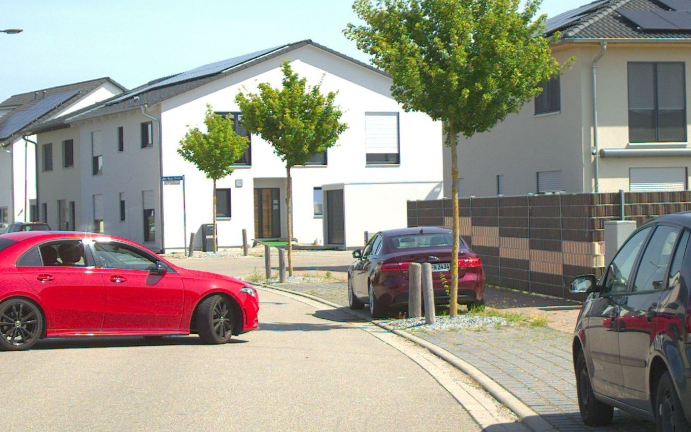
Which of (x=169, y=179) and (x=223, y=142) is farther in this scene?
(x=169, y=179)

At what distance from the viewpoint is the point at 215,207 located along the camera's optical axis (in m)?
72.0

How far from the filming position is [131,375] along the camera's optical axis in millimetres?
17512

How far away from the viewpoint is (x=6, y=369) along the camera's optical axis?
711 inches

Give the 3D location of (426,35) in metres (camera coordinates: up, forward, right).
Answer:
(2.63, 26.35, 1.19)

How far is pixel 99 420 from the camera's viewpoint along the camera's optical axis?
13.3 m

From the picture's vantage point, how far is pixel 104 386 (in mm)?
16261

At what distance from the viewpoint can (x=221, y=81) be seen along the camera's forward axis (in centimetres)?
7196

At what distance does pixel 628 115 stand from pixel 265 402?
32.7m

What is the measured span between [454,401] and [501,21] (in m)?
11.5

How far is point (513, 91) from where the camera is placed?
25723mm

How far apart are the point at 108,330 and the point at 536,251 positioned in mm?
14552

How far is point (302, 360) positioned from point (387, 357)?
1.12 metres

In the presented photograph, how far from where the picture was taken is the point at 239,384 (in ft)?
54.2

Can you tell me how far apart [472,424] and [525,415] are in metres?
0.81

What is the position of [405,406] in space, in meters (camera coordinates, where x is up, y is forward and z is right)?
(-1.54, 14.55, 0.49)

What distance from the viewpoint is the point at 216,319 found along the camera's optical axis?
2234 centimetres

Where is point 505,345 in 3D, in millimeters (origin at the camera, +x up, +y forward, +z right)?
(-1529, 21301, 1908)

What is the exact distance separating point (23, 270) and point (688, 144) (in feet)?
95.1

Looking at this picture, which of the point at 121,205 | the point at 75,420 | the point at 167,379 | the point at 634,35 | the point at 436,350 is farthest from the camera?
the point at 121,205

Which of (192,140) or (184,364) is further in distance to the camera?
(192,140)

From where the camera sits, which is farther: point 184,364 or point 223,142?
point 223,142

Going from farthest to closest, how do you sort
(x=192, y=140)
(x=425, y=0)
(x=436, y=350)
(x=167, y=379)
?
1. (x=192, y=140)
2. (x=425, y=0)
3. (x=436, y=350)
4. (x=167, y=379)
